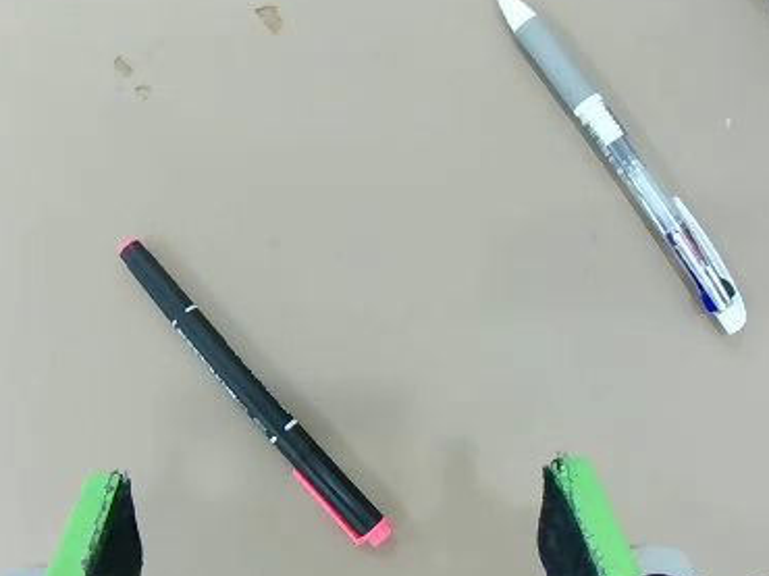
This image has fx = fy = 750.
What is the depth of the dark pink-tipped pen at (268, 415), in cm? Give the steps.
True span ≈ 13.3 cm
Edges: (120, 248), (382, 544)
Apparent span = √((382 − 120)² + (544 − 248)²) = 395 px
Distance = focal length × true span / apparent span = 750 × 13.3 / 395 = 25.3 cm
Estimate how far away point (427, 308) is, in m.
0.246
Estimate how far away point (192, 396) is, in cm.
25.4
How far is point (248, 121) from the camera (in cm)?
26.2
